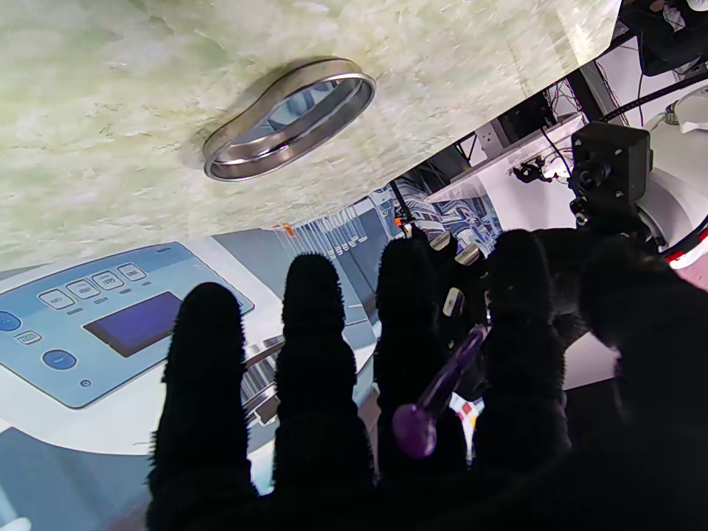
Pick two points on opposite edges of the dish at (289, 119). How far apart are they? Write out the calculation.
Physical span ≈ 17.2 cm
Edges: (204, 164), (360, 69)
Span in the image = √((360 − 204)² + (164 − 69)²) = 183 px
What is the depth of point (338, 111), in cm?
43.5
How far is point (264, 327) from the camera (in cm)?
75.1
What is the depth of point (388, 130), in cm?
61.2
